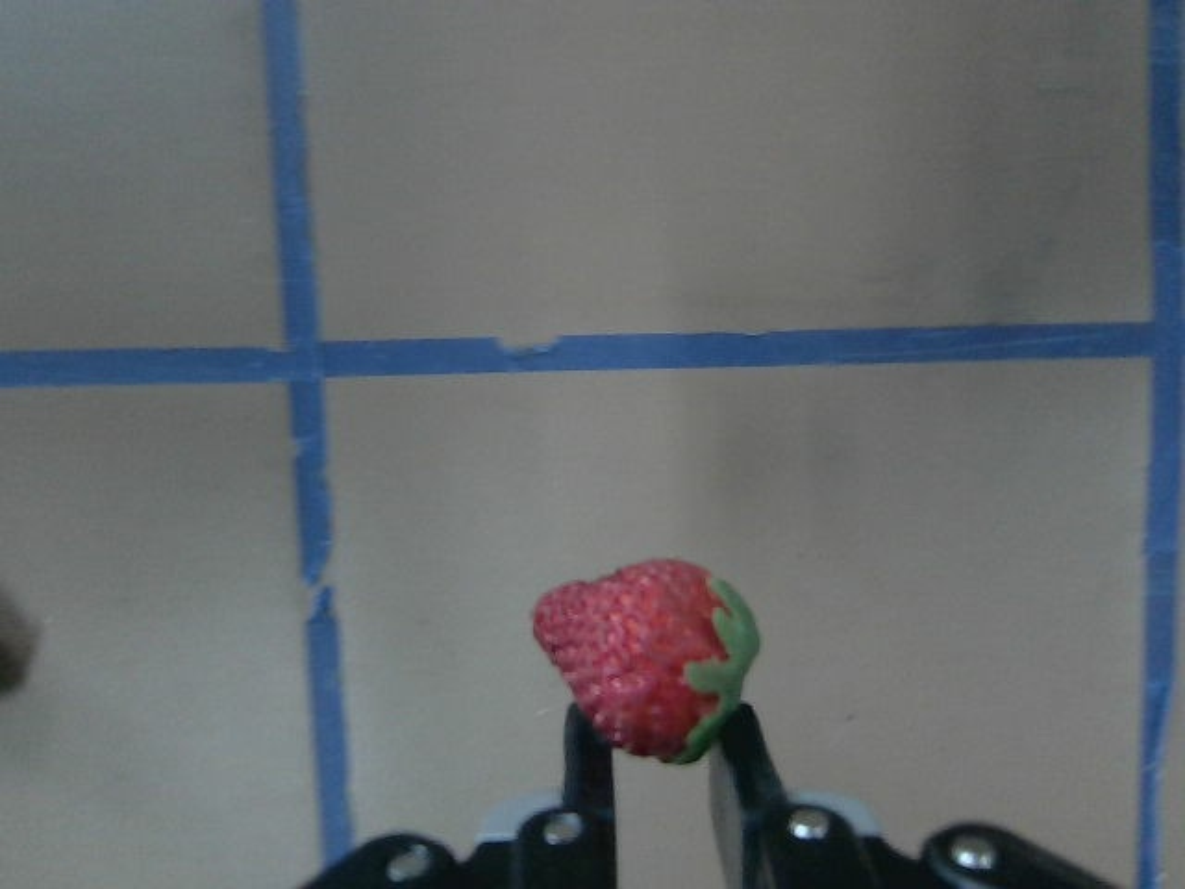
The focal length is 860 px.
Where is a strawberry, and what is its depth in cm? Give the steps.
Location: (652, 643)
Opposite edges: (611, 574), (714, 737)
Size in pixels = √((714 - 611)² + (737 - 574)²) = 193 px
Physical size ≈ 3.3 cm
Depth = focal length × physical size / size in pixels = 860 × 3.3 / 193 = 14.7 cm
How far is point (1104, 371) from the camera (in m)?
0.244
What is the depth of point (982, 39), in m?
0.235
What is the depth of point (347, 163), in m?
0.233
